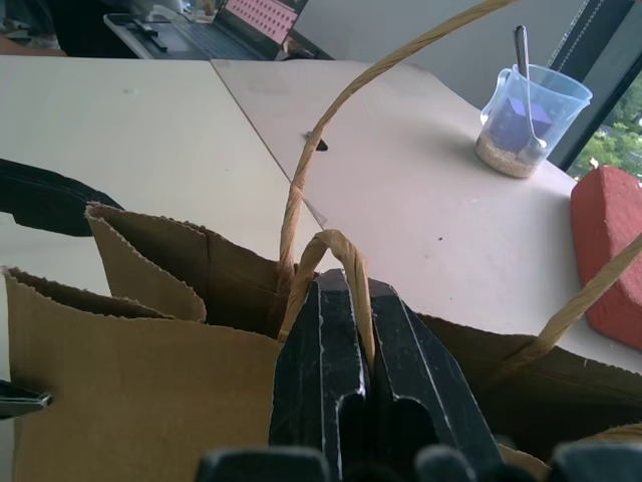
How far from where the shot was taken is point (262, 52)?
0.925 m

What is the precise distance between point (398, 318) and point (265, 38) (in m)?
0.988

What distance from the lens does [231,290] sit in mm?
106

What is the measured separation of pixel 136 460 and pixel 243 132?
357mm

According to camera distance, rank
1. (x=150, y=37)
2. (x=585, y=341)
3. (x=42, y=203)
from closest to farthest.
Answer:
(x=42, y=203)
(x=585, y=341)
(x=150, y=37)

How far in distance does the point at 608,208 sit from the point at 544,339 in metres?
0.348

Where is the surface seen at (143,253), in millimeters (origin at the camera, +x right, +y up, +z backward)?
(-45, -4, -101)

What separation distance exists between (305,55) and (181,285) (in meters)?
0.931

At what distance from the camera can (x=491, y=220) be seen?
40.4cm

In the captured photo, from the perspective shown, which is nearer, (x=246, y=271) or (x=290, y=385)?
(x=290, y=385)

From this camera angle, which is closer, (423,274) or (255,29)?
(423,274)

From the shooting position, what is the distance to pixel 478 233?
0.382 meters

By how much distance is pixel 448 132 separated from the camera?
1.808 ft

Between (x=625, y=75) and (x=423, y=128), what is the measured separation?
2.147 feet

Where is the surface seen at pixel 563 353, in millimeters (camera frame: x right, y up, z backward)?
(57, -27, -92)

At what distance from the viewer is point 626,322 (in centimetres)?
29.4

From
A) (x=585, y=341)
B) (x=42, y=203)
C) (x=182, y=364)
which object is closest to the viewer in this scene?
(x=182, y=364)

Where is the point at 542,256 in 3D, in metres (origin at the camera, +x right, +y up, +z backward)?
(0.210, -0.016, -0.371)

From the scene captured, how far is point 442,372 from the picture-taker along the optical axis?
0.062 m

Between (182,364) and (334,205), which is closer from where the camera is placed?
(182,364)

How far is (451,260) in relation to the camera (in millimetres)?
341

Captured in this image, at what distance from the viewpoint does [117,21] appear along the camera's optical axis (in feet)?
2.796

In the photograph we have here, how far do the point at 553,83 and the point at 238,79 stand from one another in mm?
396
